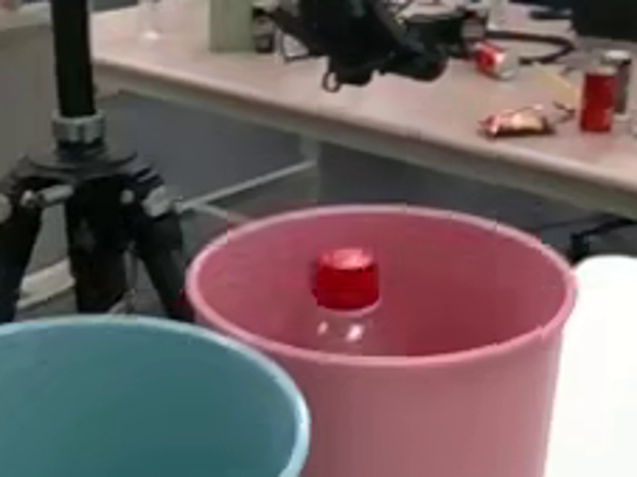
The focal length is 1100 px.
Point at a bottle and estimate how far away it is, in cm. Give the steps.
Position in the image: (349, 284)
Edges: (315, 301), (377, 301)
Size in pixels = 377 − 315 = 62 px
Real size ≈ 2.9 cm
Distance = focal length × real size ÷ size in pixels = 1100 × 2.9 ÷ 62 = 51.5 cm
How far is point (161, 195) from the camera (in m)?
0.94
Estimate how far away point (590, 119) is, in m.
1.73
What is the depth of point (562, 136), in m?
1.72
